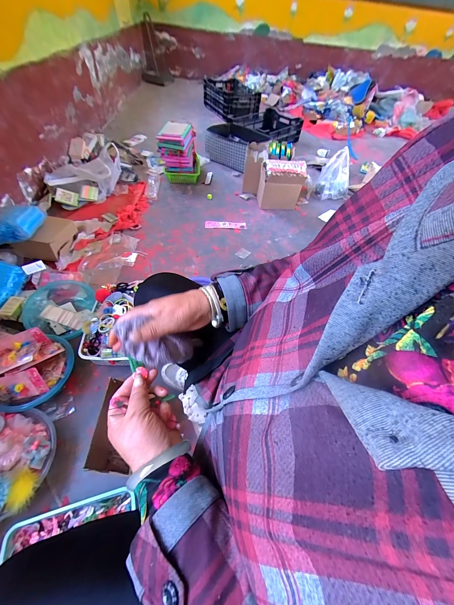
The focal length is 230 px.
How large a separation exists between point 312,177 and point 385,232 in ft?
6.557

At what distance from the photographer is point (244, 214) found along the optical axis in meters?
1.409

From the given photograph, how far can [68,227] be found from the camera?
3.697 feet

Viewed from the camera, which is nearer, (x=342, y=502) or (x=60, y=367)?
(x=342, y=502)

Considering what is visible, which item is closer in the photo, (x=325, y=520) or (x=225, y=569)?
(x=325, y=520)

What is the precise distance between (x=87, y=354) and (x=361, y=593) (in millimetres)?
784

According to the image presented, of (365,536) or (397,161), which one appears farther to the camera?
(397,161)

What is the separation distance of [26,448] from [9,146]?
144.6cm

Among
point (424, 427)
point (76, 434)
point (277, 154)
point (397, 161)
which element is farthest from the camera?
point (277, 154)

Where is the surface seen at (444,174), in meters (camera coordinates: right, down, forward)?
(0.144, -0.085, 0.154)

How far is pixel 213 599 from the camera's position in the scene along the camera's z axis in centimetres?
18.0

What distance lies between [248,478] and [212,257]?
1051mm

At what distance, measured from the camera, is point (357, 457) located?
123 millimetres

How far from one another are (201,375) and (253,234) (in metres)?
1.041

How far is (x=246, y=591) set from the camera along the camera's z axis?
0.180 metres

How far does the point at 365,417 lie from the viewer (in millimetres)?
106

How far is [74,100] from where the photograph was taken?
1867mm

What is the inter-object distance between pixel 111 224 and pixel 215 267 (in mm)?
664

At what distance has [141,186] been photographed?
153.8 cm

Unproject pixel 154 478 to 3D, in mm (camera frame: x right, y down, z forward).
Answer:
(-73, 178, 233)

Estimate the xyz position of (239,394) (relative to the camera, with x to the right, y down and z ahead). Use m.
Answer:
(0.011, 0.084, 0.210)

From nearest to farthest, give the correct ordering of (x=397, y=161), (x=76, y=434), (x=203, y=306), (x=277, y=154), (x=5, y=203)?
(x=397, y=161), (x=203, y=306), (x=76, y=434), (x=5, y=203), (x=277, y=154)

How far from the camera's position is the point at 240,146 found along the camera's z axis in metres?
1.589
